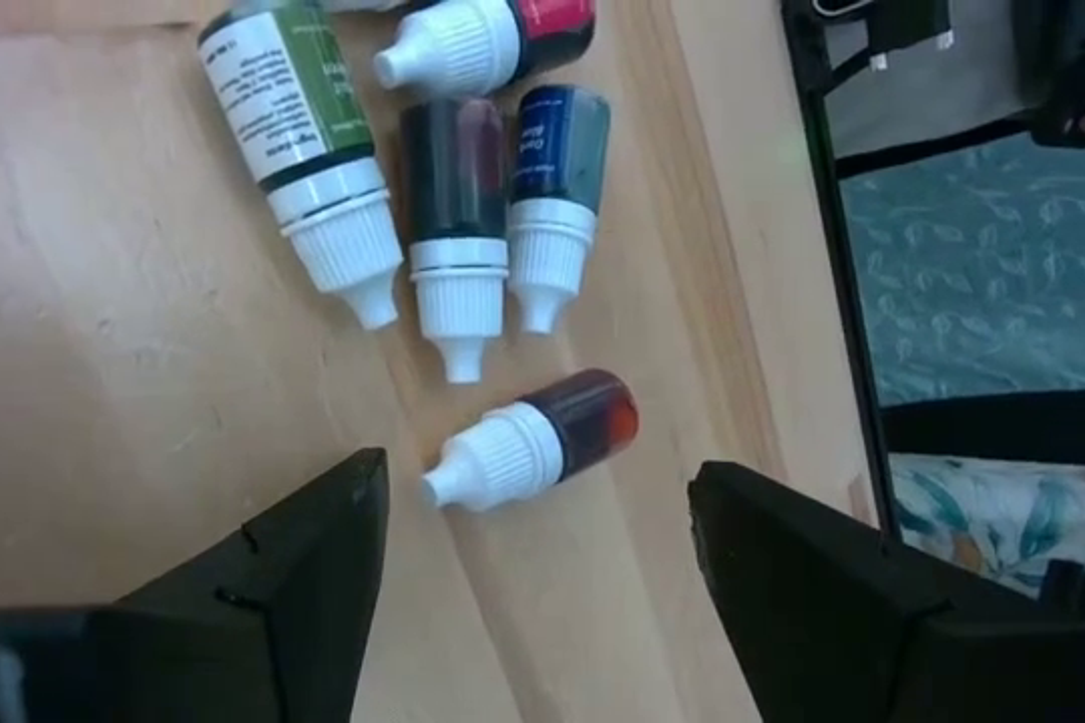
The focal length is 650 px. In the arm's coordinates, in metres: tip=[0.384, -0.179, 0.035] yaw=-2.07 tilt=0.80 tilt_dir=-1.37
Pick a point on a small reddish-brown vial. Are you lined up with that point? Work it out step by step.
Small reddish-brown vial: at (543, 436)
Where the gripper would land if lowered straight down: (515, 479)
Offset right in the image ≈ 0.005 m
Offset up in the image ≈ 0.007 m
Image right, in the arm's axes = (cos(yaw), sin(yaw)) = (cos(-2.07), sin(-2.07)) = (-0.479, -0.878)
Image up, in the arm's axes = (-sin(yaw), cos(yaw)) = (0.878, -0.479)
Move = offset right × image right + offset up × image up = 0.005 × (-0.479, -0.878) + 0.007 × (0.878, -0.479) = (0.004, -0.008) m
Goal = tip + move = (0.384, -0.179) + (0.004, -0.008) = (0.388, -0.187) m
Length of the move = √(0.004² + (-0.008)²) = 0.009 m
Lined up (within 0.02 m)? 0.009 < 0.02, so yes
